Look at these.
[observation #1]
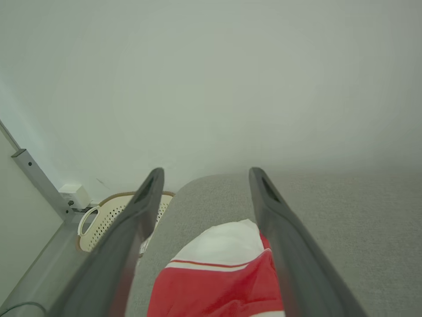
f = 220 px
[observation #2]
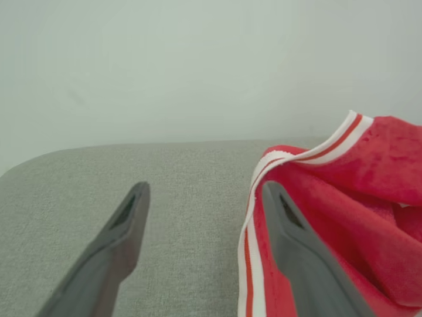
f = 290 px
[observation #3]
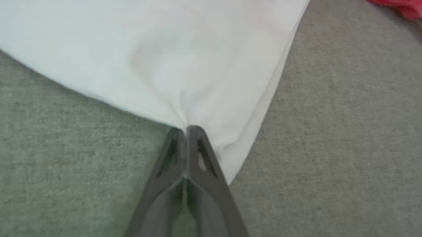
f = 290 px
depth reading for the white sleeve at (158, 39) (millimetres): 108
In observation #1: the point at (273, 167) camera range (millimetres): 520
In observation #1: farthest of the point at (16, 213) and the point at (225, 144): point at (16, 213)
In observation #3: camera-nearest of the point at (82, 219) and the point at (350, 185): point at (82, 219)
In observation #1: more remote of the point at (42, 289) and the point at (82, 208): point at (82, 208)
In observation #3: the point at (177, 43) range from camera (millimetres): 112
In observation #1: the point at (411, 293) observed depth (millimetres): 199
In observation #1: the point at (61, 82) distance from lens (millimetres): 502
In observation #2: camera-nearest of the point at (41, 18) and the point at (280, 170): point at (280, 170)
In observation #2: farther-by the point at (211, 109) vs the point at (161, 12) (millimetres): 89
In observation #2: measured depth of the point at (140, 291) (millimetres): 198
